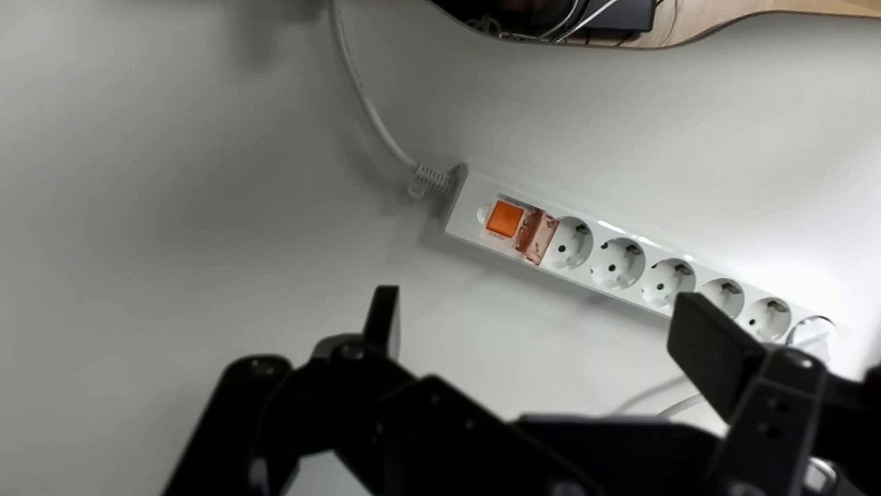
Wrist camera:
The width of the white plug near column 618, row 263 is 3.7 cm.
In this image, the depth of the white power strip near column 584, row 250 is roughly 35.5 cm.
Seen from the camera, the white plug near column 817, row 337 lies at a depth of 36.7 cm.
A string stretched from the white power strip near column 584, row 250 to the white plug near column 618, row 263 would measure 3.1 cm.
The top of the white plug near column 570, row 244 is 3.8 cm above the table.
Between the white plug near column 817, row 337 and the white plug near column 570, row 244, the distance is 19.3 cm.
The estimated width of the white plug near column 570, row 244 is 2.9 cm.
